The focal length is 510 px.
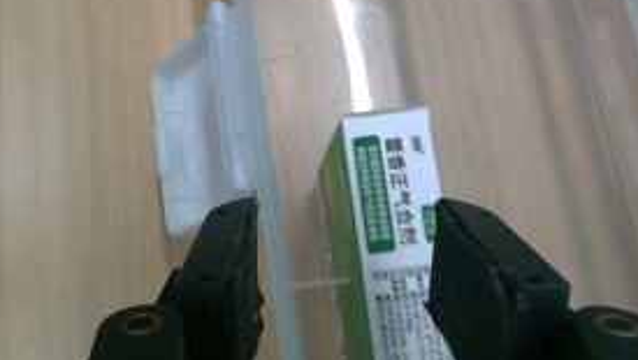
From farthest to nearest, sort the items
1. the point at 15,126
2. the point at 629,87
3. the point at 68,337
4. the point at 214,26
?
1. the point at 629,87
2. the point at 15,126
3. the point at 68,337
4. the point at 214,26

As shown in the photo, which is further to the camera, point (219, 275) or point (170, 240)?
point (170, 240)

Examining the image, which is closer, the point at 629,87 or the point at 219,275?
the point at 219,275

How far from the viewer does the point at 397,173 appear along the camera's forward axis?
15.4 cm

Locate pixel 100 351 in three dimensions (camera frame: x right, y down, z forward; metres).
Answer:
(-0.027, 0.021, 0.061)

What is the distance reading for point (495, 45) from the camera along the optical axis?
0.908 feet

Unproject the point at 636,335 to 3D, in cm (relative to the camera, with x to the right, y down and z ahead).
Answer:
(4.2, 2.0, 6.6)

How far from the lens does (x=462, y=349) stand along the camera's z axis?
3.43 inches

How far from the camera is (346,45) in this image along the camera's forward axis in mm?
271

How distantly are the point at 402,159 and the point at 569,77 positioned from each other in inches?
6.66

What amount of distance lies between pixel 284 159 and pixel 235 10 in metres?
0.102

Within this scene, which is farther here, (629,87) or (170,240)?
(629,87)

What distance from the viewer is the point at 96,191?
0.241 metres

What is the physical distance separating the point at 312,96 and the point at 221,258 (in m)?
0.191

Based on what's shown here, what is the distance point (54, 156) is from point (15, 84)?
4.4 centimetres

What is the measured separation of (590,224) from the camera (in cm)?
25.6

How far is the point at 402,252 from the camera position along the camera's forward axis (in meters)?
0.148

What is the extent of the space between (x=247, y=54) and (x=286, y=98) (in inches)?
4.10

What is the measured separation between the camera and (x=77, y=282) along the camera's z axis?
0.230 meters

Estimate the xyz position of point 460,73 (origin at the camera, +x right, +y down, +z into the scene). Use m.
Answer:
(0.074, -0.056, 0.271)

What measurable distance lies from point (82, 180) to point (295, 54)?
12.5 centimetres

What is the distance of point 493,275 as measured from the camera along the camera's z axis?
76 millimetres

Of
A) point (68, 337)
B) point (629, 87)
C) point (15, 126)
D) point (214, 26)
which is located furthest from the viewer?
point (629, 87)
